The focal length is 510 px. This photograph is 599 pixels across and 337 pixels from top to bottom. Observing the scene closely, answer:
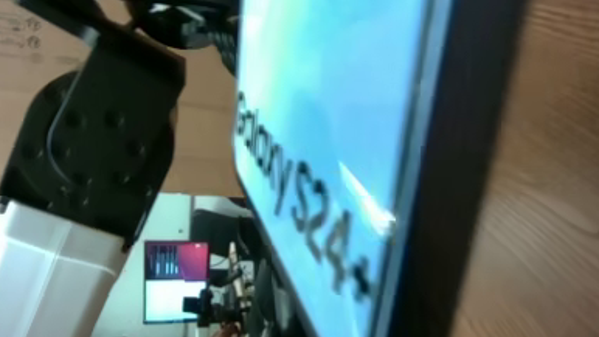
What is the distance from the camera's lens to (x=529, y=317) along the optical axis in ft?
1.569

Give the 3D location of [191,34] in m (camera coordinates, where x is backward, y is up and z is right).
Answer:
(-0.204, 0.054, -0.043)

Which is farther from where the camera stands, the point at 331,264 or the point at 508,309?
the point at 508,309

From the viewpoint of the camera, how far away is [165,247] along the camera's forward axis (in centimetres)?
500.1

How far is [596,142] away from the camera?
412mm

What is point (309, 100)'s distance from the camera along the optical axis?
64 mm

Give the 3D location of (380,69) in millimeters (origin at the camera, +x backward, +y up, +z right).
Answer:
(-46, 9, 8)

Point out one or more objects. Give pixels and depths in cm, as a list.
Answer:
- phone [345,83]: 5.4 cm

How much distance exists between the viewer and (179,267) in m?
5.039

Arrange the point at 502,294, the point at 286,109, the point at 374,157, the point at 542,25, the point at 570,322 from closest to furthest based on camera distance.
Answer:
the point at 374,157 < the point at 286,109 < the point at 570,322 < the point at 542,25 < the point at 502,294

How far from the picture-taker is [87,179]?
0.213m

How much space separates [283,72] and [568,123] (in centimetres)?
44.5

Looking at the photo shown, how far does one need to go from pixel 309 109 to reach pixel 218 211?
5.140 metres

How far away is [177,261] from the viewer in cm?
503.3

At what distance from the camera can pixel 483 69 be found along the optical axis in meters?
0.039

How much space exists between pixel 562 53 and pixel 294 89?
469 mm

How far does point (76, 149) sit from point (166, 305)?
5.191m

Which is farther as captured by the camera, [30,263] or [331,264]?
[30,263]
